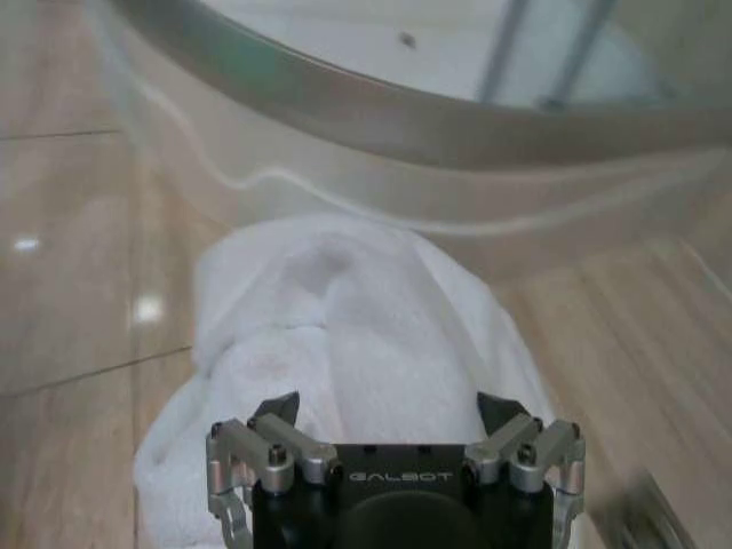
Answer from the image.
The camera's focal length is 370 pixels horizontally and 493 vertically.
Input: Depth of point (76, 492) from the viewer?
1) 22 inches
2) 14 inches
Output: 2
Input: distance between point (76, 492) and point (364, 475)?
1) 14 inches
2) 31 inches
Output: 1
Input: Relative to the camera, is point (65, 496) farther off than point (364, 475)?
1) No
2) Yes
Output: 2
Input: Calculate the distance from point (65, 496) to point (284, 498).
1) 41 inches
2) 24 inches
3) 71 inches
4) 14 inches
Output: 4
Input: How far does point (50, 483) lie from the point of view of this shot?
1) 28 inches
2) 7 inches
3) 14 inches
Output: 3
